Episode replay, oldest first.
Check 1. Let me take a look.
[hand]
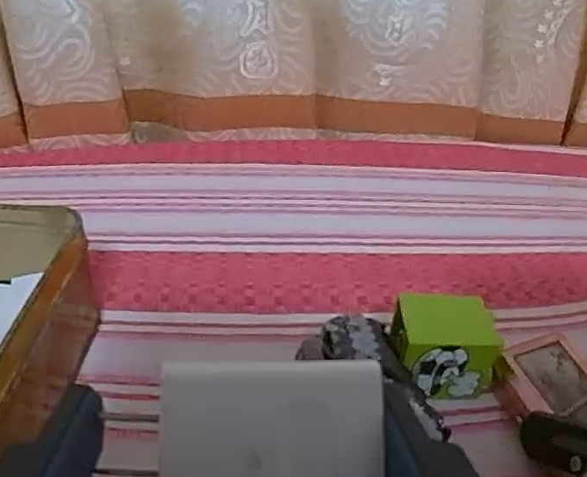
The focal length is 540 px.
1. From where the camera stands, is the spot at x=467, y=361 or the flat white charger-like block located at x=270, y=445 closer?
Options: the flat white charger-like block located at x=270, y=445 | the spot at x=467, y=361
the flat white charger-like block located at x=270, y=445
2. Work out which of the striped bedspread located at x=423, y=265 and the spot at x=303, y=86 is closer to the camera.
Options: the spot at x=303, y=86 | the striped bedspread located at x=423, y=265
the striped bedspread located at x=423, y=265
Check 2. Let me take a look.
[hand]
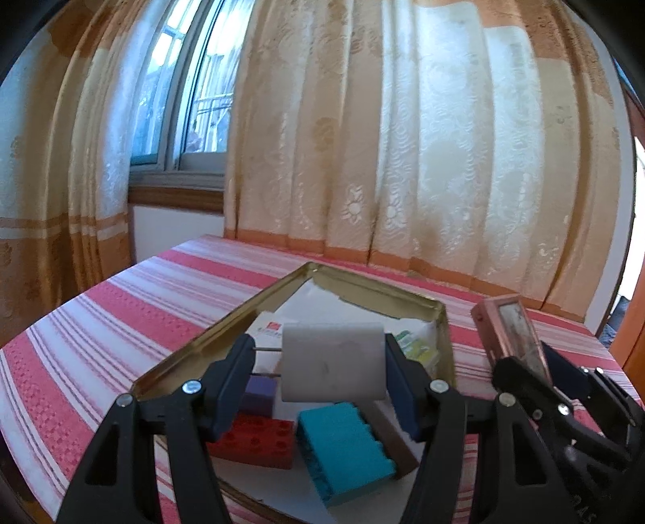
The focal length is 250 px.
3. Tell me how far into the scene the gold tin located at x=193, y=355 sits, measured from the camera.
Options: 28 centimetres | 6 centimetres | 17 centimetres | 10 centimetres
17 centimetres
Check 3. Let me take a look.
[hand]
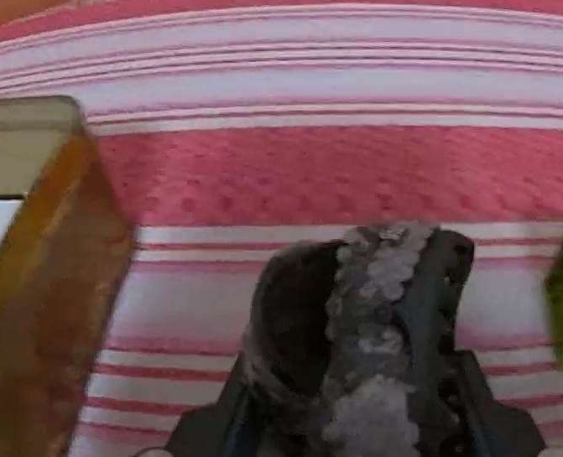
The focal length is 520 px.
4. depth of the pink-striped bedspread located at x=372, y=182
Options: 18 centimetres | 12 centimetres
18 centimetres
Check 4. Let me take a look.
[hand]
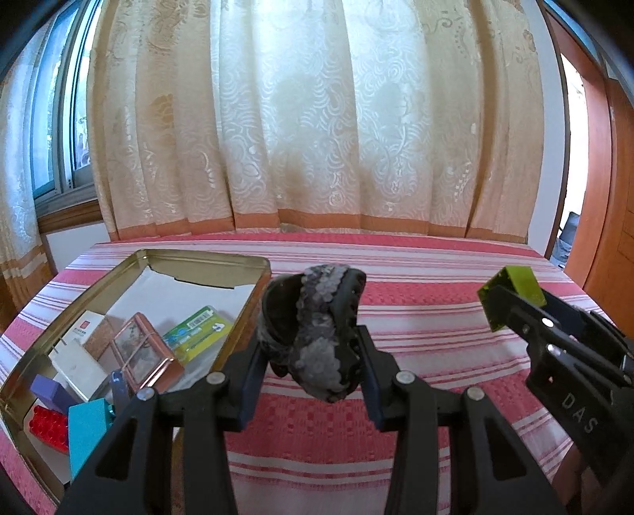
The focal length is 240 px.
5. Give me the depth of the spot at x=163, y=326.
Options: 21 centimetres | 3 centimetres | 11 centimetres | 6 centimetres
21 centimetres
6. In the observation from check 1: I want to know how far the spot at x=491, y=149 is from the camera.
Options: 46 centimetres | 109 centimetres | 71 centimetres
46 centimetres
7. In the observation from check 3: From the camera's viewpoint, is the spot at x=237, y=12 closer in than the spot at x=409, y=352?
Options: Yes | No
No
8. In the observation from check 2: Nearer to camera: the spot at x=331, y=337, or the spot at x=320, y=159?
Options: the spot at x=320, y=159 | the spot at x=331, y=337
the spot at x=331, y=337
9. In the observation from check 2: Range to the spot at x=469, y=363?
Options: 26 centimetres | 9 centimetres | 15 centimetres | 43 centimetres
26 centimetres
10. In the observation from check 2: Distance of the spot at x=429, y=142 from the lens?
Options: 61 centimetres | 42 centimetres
42 centimetres
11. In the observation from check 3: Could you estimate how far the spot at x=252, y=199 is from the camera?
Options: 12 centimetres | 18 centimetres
18 centimetres
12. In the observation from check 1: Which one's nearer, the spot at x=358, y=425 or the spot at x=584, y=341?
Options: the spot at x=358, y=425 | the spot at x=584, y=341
the spot at x=358, y=425
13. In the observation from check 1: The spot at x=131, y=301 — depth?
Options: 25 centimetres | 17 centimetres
25 centimetres
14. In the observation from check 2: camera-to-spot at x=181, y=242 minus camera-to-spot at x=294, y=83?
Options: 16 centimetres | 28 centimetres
28 centimetres
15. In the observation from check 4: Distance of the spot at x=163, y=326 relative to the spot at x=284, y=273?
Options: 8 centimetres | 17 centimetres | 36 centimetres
17 centimetres
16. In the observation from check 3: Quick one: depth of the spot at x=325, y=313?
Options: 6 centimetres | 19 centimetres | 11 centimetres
11 centimetres
